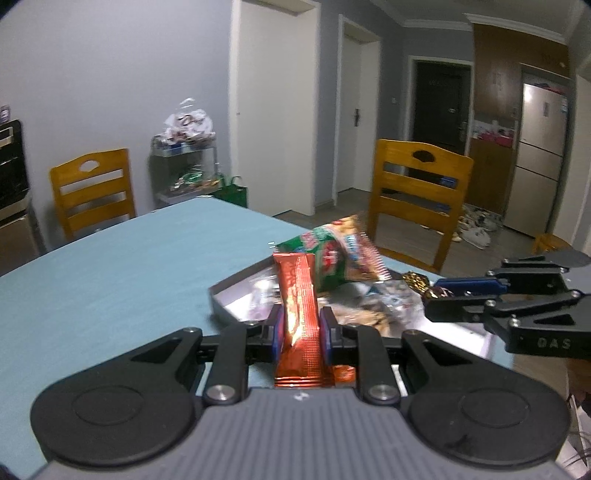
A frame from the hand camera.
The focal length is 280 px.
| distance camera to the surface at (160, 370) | 6.4 centimetres |
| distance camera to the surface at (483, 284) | 17.4 centimetres |
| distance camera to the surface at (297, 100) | 221.4 centimetres |
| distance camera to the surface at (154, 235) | 54.1 centimetres |
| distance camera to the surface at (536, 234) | 242.4 centimetres |
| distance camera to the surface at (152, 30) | 100.5 centimetres |
